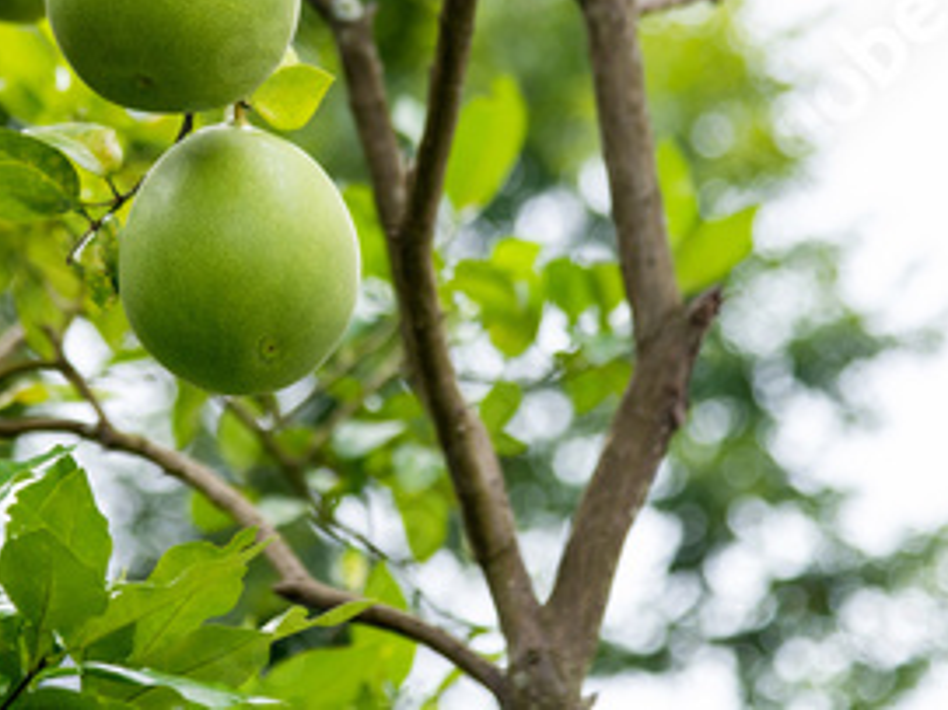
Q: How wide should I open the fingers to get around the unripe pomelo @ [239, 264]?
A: about 0.4 ft
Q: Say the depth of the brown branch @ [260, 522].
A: about 5.7 ft
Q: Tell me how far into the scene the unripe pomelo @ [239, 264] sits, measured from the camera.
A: about 4.2 ft
